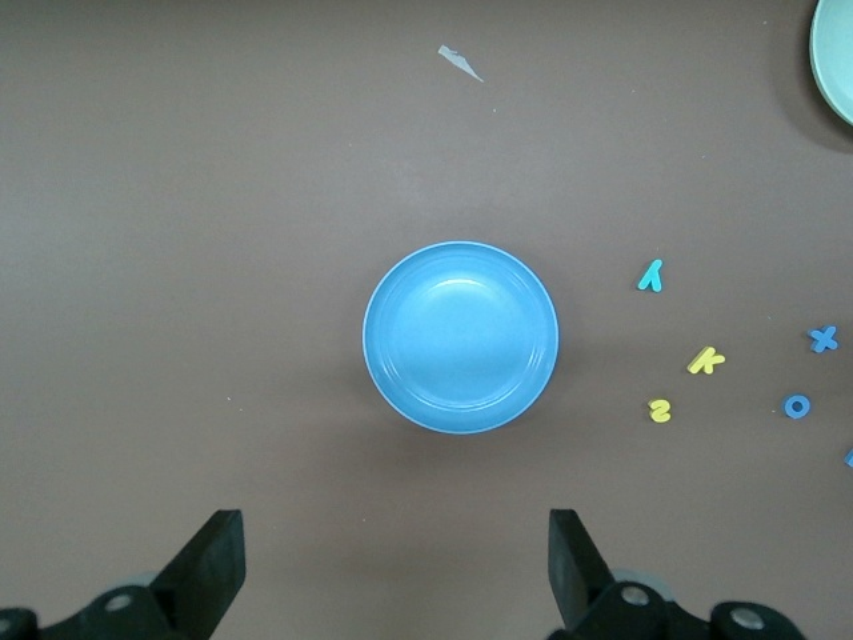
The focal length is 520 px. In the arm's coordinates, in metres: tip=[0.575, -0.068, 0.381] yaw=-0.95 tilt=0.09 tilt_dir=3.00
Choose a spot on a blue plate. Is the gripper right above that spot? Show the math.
Blue plate: pixel (460, 320)
Where the gripper would land: (444, 328)
Offset right in the picture ≈ 0.017 m
Offset up in the picture ≈ 0.007 m
Picture right, in the arm's axes = (cos(yaw), sin(yaw)) = (cos(-0.95), sin(-0.95)) = (0.582, -0.813)
Picture up, in the arm's axes = (-sin(yaw), cos(yaw)) = (0.813, 0.582)
Move = offset right · picture right + offset up · picture up = 0.017 · (0.582, -0.813) + 0.007 · (0.813, 0.582) = (0.016, -0.010) m
New position = tip + move = (0.575, -0.068) + (0.016, -0.010) = (0.591, -0.078) m
Length of the move = √(0.016² + (-0.010)²) = 0.019 m
Lined up (within 0.02 m)? 0.019 < 0.02, so yes
